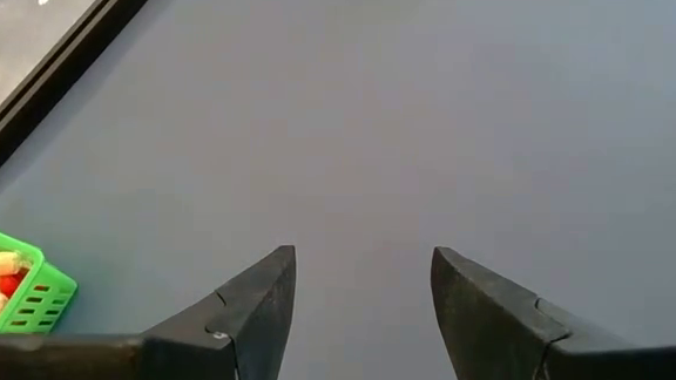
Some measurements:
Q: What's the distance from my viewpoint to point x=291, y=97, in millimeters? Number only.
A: 286
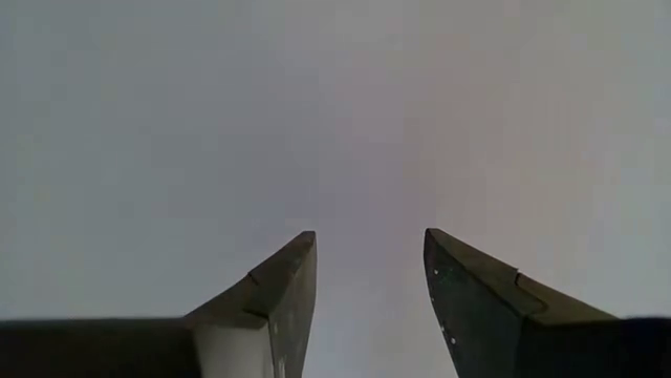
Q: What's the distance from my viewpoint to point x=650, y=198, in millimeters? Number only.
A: 171
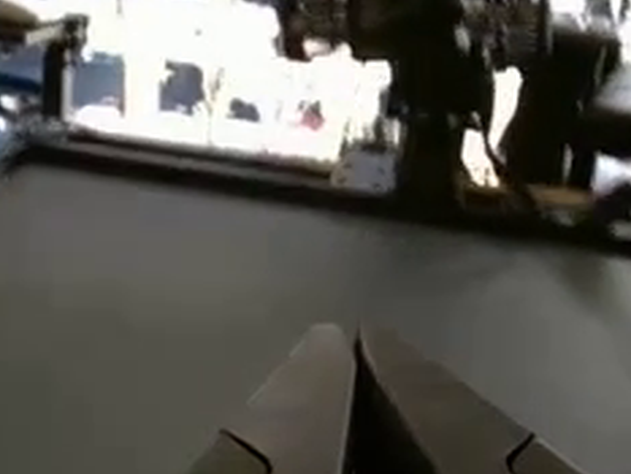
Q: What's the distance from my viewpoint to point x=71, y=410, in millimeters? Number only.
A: 425
